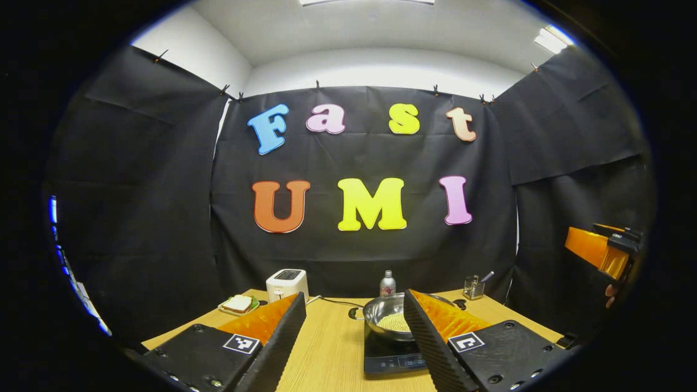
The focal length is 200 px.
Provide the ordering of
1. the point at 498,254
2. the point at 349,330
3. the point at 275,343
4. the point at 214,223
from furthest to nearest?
the point at 214,223 > the point at 498,254 > the point at 349,330 > the point at 275,343

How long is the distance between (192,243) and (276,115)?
918 millimetres

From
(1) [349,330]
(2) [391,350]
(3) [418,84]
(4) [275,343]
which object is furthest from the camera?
(3) [418,84]

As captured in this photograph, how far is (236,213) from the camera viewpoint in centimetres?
92.3

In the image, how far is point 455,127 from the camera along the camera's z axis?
1.017 m

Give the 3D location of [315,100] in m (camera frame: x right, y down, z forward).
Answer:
(-0.203, -0.649, 1.066)

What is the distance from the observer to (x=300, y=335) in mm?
451

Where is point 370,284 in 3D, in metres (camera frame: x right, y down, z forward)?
(0.102, 0.480, 0.872)

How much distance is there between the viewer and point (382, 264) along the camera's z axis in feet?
2.914

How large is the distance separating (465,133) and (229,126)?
4.678 feet

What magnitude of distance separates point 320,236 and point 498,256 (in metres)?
0.929

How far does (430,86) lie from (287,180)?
1.200 meters

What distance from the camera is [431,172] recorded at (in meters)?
0.970

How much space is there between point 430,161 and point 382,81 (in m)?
0.742

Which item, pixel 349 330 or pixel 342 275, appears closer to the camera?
pixel 349 330

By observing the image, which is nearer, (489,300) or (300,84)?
(489,300)

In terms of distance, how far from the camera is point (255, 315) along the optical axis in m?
0.088

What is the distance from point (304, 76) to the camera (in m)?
1.205

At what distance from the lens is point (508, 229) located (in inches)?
31.66

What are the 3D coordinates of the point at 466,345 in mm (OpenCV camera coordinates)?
(45, 65, 46)

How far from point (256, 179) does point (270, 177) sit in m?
0.082

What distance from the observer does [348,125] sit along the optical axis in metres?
1.033
